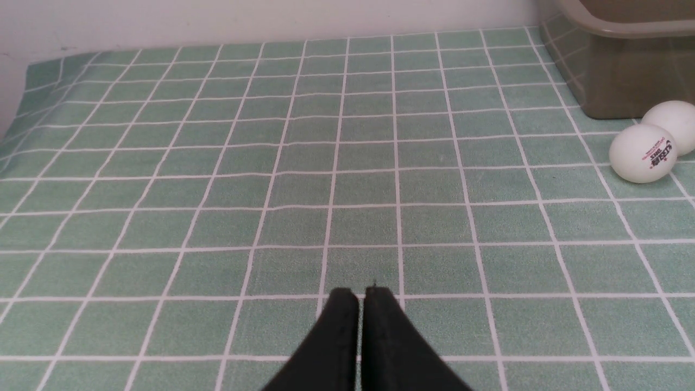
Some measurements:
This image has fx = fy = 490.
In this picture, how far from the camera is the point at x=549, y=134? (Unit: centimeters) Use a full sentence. The point at x=549, y=134 is at a depth of 39.0 cm.
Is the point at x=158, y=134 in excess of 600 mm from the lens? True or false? False.
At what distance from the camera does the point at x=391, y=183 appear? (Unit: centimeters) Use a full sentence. From the viewpoint of this photo, the point at x=391, y=183 is 36.1 cm away.
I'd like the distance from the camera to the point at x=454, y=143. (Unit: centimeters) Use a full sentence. From where the picture was taken, the point at x=454, y=143 is about 39.2 cm away.
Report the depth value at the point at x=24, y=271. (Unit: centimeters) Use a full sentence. From the viewpoint of this photo, the point at x=24, y=271 is 32.1 cm away.
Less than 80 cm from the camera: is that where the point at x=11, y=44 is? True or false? True.
